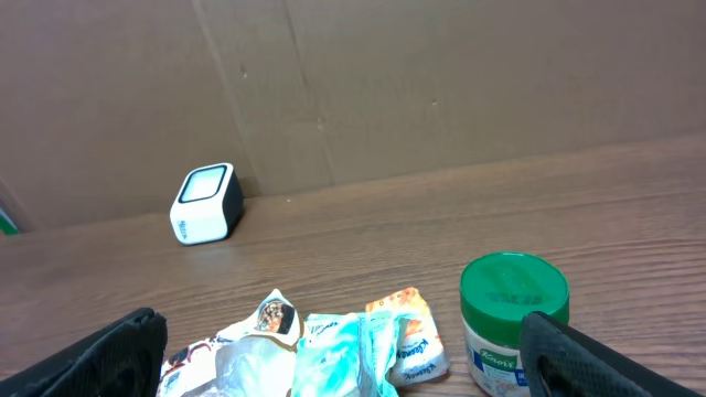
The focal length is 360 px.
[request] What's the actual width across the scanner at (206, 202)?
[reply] about 11.9 cm
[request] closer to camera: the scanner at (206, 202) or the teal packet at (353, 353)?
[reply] the teal packet
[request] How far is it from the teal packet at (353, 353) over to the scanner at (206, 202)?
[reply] about 40.8 cm
